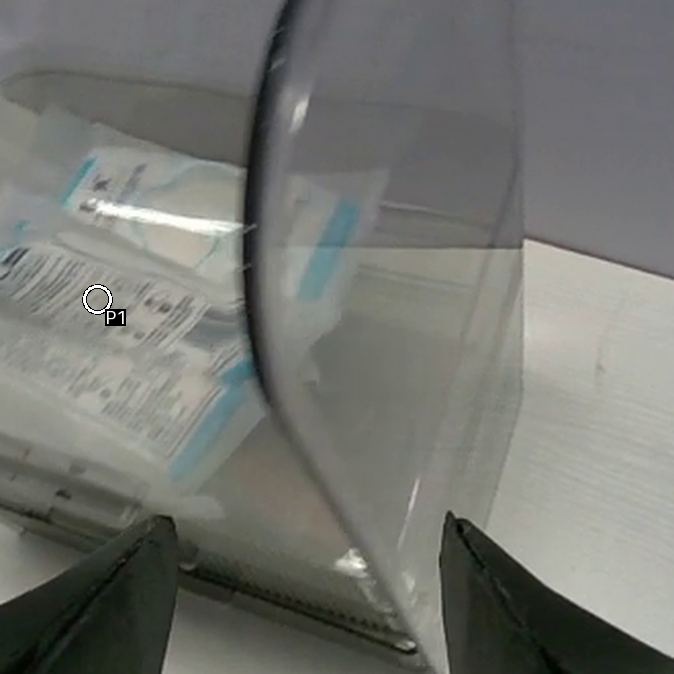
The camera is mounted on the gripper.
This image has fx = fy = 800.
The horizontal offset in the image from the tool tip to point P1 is 8.0cm to the left.
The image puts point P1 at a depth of 27.9cm.
